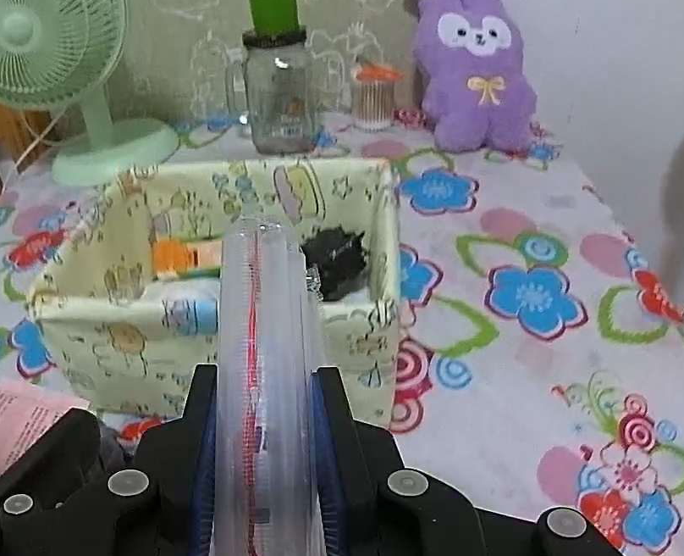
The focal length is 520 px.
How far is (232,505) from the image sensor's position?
0.300ft

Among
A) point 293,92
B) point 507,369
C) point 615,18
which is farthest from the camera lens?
point 615,18

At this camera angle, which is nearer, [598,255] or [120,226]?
[120,226]

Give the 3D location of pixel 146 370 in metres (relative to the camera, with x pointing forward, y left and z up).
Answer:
(0.263, 0.104, -0.051)

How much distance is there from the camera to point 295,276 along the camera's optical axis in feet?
0.412

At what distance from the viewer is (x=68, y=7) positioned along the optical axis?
15.79 inches

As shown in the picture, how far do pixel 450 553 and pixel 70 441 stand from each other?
0.097m

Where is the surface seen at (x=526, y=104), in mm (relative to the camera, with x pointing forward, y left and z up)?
(561, -220, 197)

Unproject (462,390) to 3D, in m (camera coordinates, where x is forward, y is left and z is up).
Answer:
(0.315, -0.076, -0.070)

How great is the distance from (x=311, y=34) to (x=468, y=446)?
0.558m

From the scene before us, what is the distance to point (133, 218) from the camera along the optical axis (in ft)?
1.174

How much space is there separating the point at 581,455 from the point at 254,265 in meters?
0.244

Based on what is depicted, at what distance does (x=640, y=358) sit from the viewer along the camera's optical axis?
32.4 centimetres

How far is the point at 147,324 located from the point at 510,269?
11.24 inches

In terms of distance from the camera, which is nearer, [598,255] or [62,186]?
[598,255]

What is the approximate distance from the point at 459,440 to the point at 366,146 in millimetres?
398

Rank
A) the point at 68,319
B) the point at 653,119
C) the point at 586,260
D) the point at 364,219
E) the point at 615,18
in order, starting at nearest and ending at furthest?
the point at 68,319
the point at 364,219
the point at 586,260
the point at 615,18
the point at 653,119

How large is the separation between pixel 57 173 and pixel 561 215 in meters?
0.580

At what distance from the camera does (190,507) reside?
0.240 ft

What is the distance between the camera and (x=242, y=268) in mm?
123

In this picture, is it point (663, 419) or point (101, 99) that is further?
point (101, 99)

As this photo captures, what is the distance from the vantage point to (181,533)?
69 mm

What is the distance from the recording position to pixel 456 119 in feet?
1.836
